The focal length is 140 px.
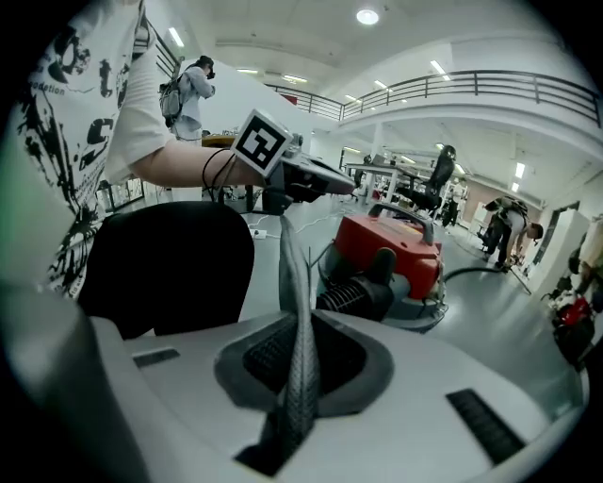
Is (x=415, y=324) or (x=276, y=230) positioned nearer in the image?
(x=415, y=324)

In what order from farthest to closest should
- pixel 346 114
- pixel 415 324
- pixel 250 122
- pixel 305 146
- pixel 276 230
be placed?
pixel 346 114, pixel 305 146, pixel 276 230, pixel 415 324, pixel 250 122

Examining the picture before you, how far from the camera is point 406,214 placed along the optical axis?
24.3cm

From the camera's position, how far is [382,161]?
2198 millimetres

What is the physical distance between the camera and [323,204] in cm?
232.9

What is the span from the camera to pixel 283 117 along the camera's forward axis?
3.163 meters

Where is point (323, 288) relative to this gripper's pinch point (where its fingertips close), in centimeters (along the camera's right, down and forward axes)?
(4.2, 4.8, 17.8)

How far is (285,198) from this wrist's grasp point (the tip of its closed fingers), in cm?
17.8

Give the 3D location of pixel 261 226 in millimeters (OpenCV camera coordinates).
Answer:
(-398, -111, 1207)

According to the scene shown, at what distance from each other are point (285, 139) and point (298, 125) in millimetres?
4605

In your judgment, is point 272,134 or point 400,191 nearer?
point 272,134

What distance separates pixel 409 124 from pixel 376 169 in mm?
2941

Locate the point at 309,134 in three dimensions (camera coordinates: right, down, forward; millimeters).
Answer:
(82, -3208, 3753)

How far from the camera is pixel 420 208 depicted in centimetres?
163.1

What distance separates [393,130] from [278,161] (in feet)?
18.493

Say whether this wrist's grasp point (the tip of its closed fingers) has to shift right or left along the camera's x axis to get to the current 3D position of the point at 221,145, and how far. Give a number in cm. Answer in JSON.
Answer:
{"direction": "left", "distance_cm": 87.0}

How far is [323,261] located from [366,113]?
18.612 feet

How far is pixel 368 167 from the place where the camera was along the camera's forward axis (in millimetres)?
1999

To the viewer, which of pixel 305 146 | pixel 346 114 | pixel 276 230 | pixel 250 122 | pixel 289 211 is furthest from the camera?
pixel 346 114

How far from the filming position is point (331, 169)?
252 mm

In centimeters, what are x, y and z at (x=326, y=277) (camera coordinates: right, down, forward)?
(4.0, 7.8, 27.9)

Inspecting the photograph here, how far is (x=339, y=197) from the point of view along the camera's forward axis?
3.204m

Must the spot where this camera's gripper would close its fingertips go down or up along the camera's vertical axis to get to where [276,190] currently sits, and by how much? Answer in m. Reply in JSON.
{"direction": "up", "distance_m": 0.129}

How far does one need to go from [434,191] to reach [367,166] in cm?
106.0

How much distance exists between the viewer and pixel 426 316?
0.614 feet

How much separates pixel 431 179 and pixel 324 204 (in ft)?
5.303

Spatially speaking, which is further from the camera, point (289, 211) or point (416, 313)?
point (289, 211)
